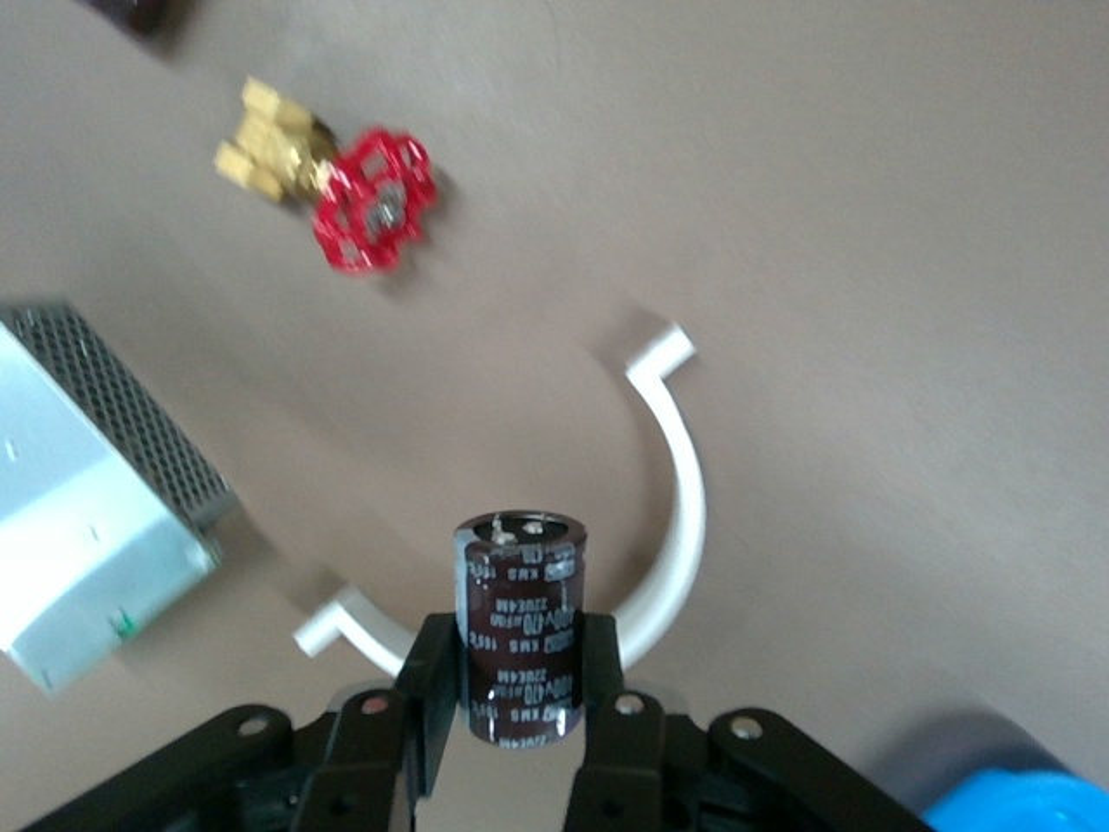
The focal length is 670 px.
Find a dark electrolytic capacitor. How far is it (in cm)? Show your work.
Location: (515, 617)
Edges: (520, 512), (520, 747)
Span in pixels = 747 − 512 = 235 px
Physical span ≈ 5.3 cm
Distance from the camera = focal length × physical span / span in pixels = 670 × 5.3 / 235 = 15.1 cm
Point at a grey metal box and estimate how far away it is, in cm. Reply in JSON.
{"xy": [85, 501], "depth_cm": 25.0}
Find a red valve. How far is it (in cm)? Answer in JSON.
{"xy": [366, 196], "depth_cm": 21.6}
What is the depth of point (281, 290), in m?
0.267
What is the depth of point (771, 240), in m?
0.253
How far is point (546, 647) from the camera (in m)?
0.147
